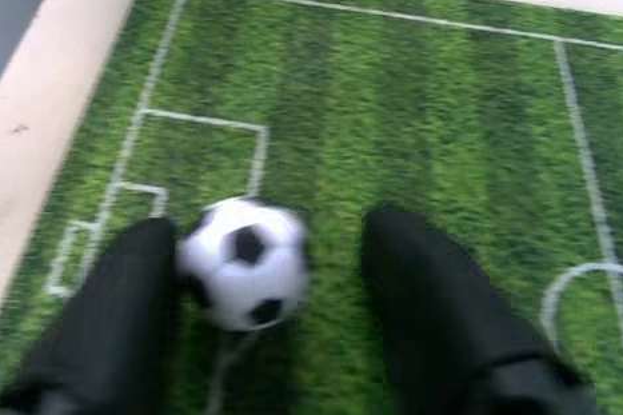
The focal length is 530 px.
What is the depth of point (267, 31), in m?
0.146
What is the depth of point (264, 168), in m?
0.122
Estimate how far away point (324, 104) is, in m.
0.134
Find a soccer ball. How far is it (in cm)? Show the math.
Position in the image: (244, 264)
Opposite edges: (244, 198), (244, 330)
Span in pixels = 330 − 198 = 132 px
Physical span ≈ 2.2 cm
Depth = focal length × physical span ÷ span in pixels = 530 × 2.2 ÷ 132 = 8.8 cm
